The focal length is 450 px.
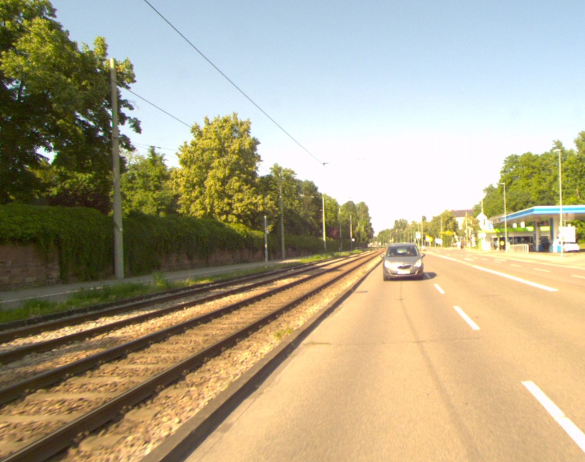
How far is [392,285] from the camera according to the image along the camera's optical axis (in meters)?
17.0

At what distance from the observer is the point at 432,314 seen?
1013 cm

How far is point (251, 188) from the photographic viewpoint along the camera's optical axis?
159ft

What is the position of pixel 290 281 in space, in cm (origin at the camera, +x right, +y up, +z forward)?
(16, -250, 2261)

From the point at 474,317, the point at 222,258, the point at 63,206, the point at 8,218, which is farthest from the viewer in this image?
the point at 222,258

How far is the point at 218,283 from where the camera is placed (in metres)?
21.6

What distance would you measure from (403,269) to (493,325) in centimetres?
1069

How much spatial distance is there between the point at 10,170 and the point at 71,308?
14.7m

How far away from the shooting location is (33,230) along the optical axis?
62.0 ft

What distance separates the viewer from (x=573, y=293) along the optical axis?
12.5 metres

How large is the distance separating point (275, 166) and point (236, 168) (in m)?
22.7

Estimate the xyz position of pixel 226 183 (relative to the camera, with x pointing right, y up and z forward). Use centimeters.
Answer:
(-594, 465, 4776)

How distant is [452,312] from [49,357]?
26.1 ft

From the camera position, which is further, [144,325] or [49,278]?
[49,278]

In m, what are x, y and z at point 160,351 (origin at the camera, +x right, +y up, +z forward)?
(-2.18, -2.13, 8.57)

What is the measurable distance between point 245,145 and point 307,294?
113ft

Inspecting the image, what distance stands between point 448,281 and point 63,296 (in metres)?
14.2

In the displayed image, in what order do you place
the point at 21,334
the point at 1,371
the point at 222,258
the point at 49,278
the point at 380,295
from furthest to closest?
the point at 222,258 → the point at 49,278 → the point at 380,295 → the point at 21,334 → the point at 1,371

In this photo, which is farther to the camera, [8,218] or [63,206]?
[63,206]

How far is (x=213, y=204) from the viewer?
153 ft

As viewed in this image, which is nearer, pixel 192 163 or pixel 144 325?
pixel 144 325

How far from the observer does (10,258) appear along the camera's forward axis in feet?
61.0

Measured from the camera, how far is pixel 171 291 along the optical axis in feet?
58.0
